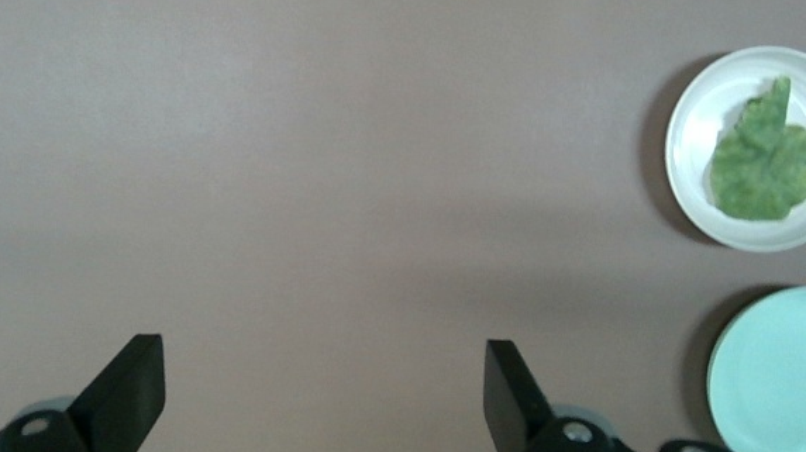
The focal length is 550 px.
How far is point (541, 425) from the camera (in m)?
0.113
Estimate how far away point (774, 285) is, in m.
0.559
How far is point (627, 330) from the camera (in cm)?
55.8
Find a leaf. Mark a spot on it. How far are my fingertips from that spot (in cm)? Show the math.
Where the fingertips would meet: at (325, 365), depth ≈ 16.4 cm
Leaf: at (757, 178), depth ≈ 54.0 cm
Forward = object depth - fingertip depth = 54.0 - 16.4 = 37.6 cm
Right of the fingertips ≈ 40.7 cm
Down from the fingertips ≈ -4.4 cm
Distance = √(forward² + right² + down²) = √(37.6² + 40.7² + (-4.4)²) = 55.6 cm
